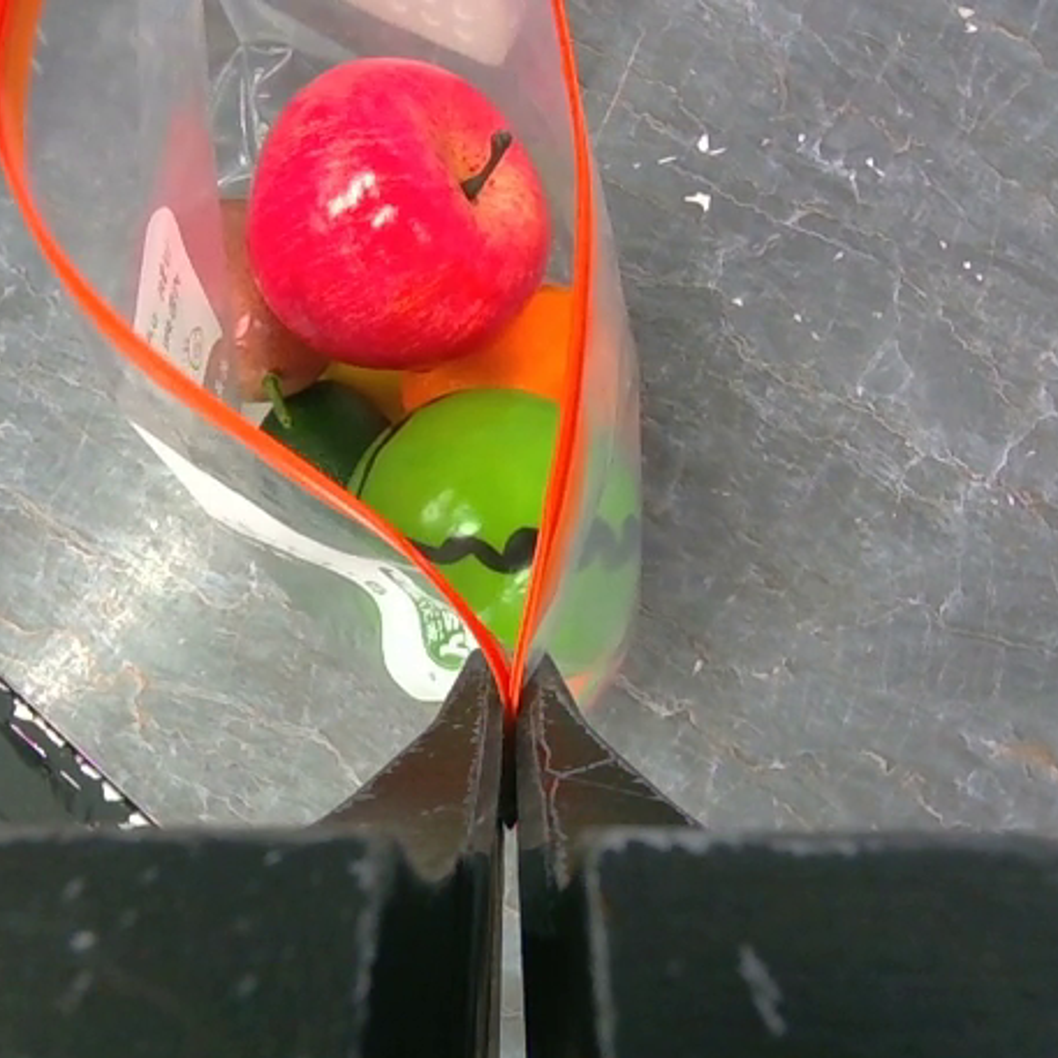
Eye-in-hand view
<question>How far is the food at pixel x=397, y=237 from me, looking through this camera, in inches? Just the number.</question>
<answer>8.4</answer>
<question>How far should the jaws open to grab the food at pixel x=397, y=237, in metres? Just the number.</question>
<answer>0.075</answer>
